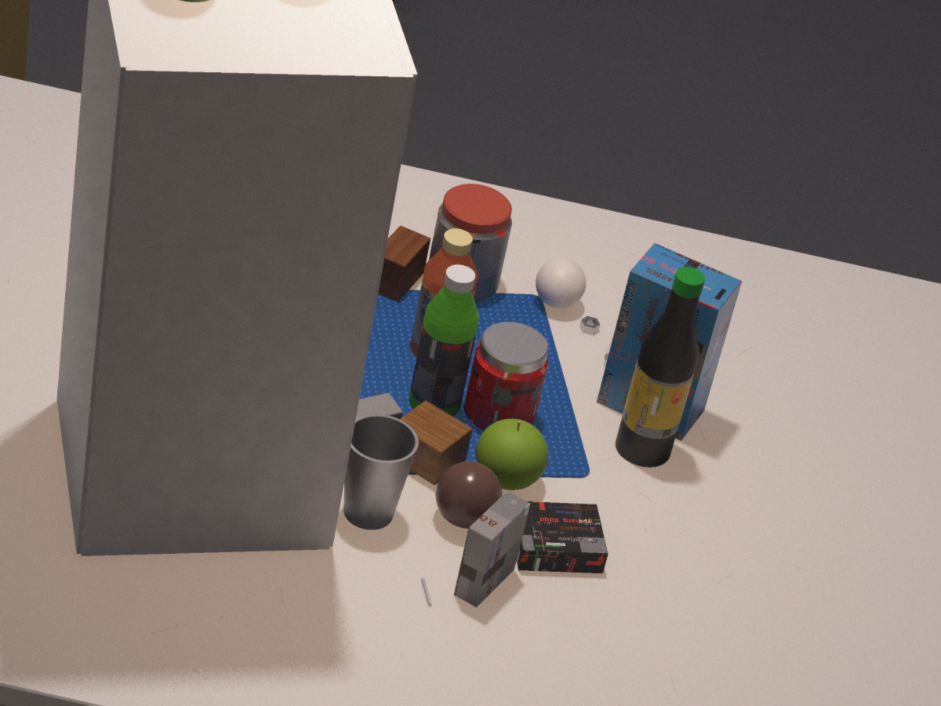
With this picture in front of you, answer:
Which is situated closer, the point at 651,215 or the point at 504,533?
the point at 504,533

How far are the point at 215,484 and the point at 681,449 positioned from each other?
55.1 cm

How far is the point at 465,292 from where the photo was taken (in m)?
2.521

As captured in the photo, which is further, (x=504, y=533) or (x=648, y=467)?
(x=648, y=467)

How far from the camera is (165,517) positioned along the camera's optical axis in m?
2.355

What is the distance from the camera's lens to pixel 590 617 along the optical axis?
241.7 centimetres

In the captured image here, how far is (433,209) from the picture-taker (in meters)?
2.906

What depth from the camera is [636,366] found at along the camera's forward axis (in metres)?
2.558

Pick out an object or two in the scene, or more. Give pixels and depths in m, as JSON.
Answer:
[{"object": "block", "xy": [437, 441], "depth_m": 2.508}, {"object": "jar", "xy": [506, 375], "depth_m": 2.550}]

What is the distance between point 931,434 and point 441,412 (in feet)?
1.863

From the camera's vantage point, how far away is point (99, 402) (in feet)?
7.370

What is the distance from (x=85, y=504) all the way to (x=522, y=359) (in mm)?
487

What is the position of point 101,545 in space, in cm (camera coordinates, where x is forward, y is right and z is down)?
(236.1, -35.0, 18.3)

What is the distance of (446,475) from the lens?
246.2 cm

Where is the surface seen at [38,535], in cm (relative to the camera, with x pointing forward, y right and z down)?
(238.1, -41.4, 17.4)

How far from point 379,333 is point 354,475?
316 mm

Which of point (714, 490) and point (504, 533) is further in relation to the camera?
point (714, 490)

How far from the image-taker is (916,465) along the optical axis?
2.684 metres
